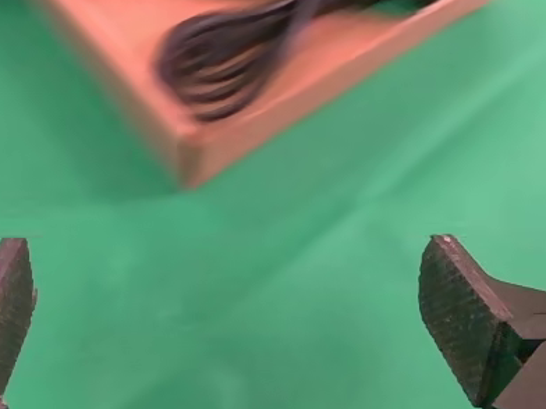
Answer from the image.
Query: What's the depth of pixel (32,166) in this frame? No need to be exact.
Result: Roughly 326mm.
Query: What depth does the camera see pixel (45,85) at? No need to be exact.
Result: Roughly 349mm from the viewpoint.
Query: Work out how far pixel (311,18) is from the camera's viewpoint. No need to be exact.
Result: Roughly 378mm.
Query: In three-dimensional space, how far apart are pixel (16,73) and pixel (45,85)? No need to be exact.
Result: That's roughly 21mm.
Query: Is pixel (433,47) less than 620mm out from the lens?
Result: Yes.
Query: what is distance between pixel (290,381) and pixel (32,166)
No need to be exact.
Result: 182mm or so.
